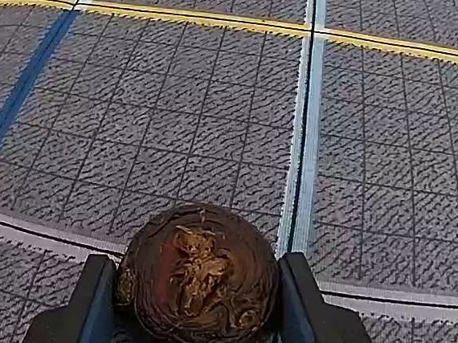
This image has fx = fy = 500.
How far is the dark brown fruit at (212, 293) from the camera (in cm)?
11.0
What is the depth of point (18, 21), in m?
0.204
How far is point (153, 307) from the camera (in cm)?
10.0
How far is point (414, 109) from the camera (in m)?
0.162
